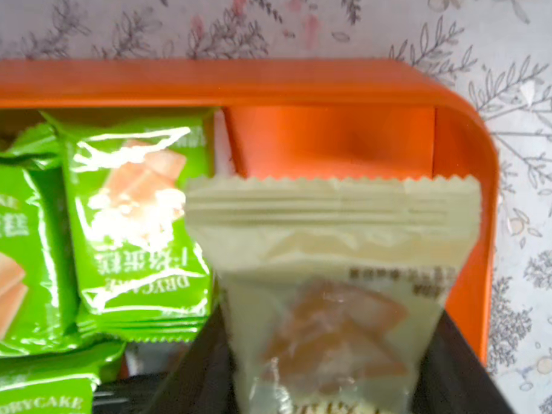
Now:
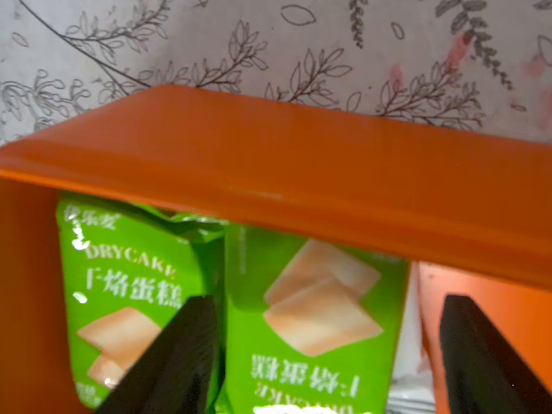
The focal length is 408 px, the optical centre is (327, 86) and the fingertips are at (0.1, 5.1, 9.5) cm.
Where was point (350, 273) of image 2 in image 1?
[163, 162]
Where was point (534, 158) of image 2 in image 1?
[304, 66]
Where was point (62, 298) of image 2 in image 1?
out of view
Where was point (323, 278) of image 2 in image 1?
[143, 173]
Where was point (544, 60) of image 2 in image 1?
out of view
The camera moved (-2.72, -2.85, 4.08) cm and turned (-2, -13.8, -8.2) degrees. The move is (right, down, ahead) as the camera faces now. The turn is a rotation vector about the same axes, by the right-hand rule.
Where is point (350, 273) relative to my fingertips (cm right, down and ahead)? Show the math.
Same point in image 1: (163, 162)
Lens distortion: small
Corrected for the turn = (163, 162) rotated by (2, 13.8, 8.2) degrees = (262, 127)
Disparity in y = 127 - 273 = -146 px
Pixels from centre = 127 - 86 = 41 px
Depth = (focal length * move down - pixels from centre * move ahead) / disparity = (408 * (-2.85) - 41 * 4.08) / (-146) = (-1162.8 - 167.28) / (-146) = -1330.08 / (-146) = 9.1 cm
Right of the camera ≈ 0.5 cm
Down from the camera ≈ 3.9 cm
Offset = (right, down, depth) - fingertips = (0.5, 3.9, 9.1) - (0.1, 5.1, 9.5) = (0.4, -1.2, -0.4) cm
Between the fingers? maybe
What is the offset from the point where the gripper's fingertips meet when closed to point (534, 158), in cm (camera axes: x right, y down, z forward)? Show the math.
Same point in image 1: (304, 66)
Lens distortion: small
Corrected for the turn = (304, 66) rotated by (2, 13.8, 8.2) degrees = (407, 55)
Disparity in x = 407 - 534 = -127 px
Pixels from centre = 407 - 327 = 80 px
Depth = (focal length * move right - pixels from centre * move ahead) / disparity = (408 * (-2.72) - 80 * 4.08) / (-127) = (-1109.76 - 326.4) / (-127) = -1436.16 / (-127) = 11.3 cm
Right of the camera = (x - centre x) * depth / focal length = (534 - 327) * 11.3 / 408 = 5.7 cm
Down from the camera = (y - centre y) * depth / focal length = (158 - 86) * 11.3 / 408 = 2.0 cm
Offset = (right, down, depth) - fingertips = (5.7, 2.0, 11.3) - (0.1, 5.1, 9.5) = (5.6, -3.1, 1.8) cm
Between the fingers? no
